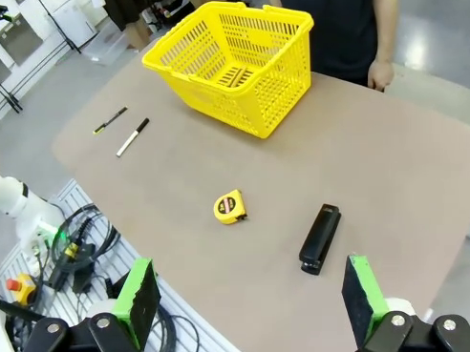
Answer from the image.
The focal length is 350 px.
What is the distance between the camera and the tape measure at (229, 209)?
26.0 inches
is the tape measure at (229, 209) thinner than 5 inches across
yes
For the log: distance between the tape measure at (229, 209) and the yellow lattice plastic basket at (233, 59)?
18.6 inches
